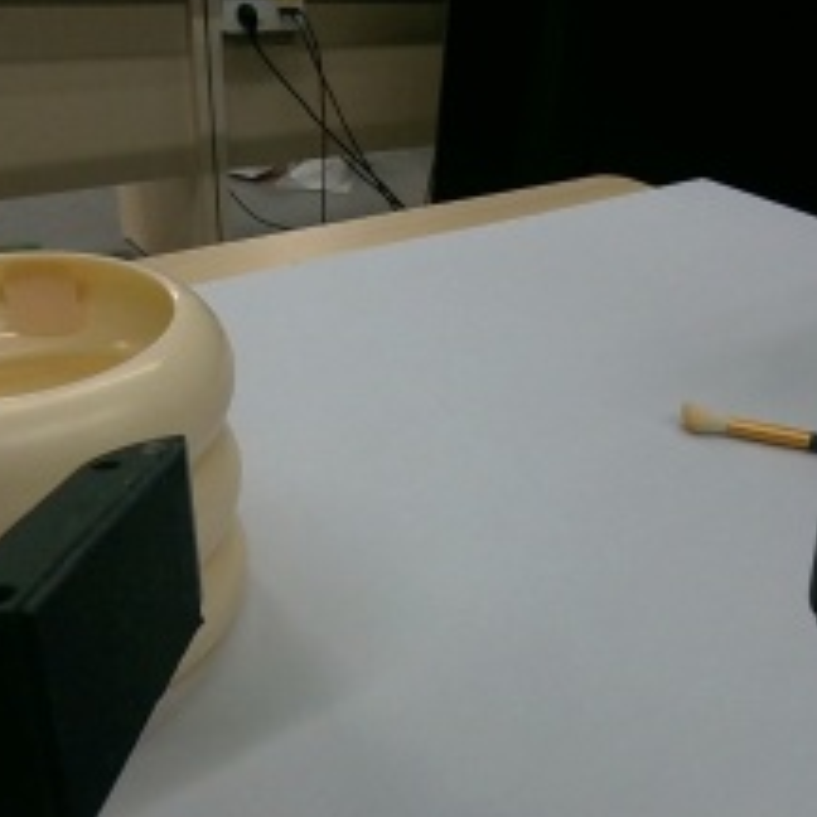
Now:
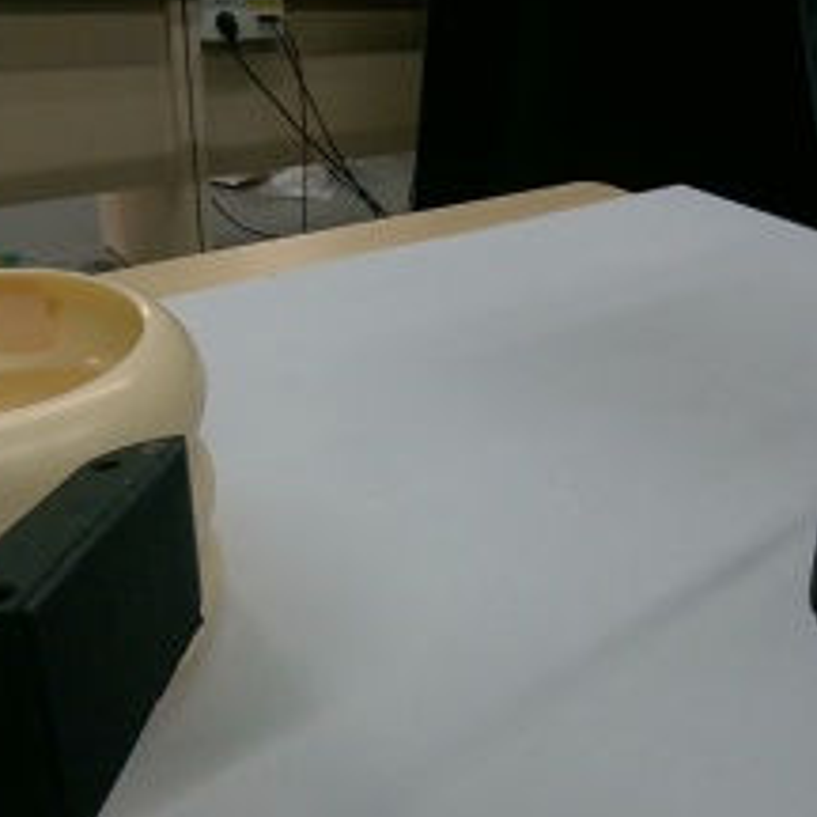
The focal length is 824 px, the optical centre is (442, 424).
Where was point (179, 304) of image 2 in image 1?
[206, 290]
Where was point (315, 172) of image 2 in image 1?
[334, 164]
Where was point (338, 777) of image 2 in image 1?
[360, 761]
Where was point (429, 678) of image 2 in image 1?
[450, 666]
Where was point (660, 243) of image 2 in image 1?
[681, 238]
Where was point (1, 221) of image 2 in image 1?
[22, 211]
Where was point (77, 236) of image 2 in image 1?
[96, 227]
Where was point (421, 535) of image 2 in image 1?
[443, 524]
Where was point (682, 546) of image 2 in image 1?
[704, 539]
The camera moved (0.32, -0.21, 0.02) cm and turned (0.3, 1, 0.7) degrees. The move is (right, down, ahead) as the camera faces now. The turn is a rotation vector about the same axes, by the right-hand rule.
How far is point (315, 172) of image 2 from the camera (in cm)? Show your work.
Same point in image 1: (334, 164)
Lens distortion: small
Without the rotation = (334, 164) rotated by (-0.3, -1, -0.7) degrees = (316, 170)
Parallax in y = 170 - 172 = -2 px, too small to triangulate
Estimated depth ≈ 177.8 cm
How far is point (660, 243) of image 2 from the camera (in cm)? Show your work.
Same point in image 1: (681, 238)
Lens distortion: small
Without the rotation = (681, 238) rotated by (-0.3, -1, -0.7) degrees = (663, 241)
Parallax in x = 663 - 660 = 3 px, too small to triangulate
Estimated depth ≈ 58.2 cm
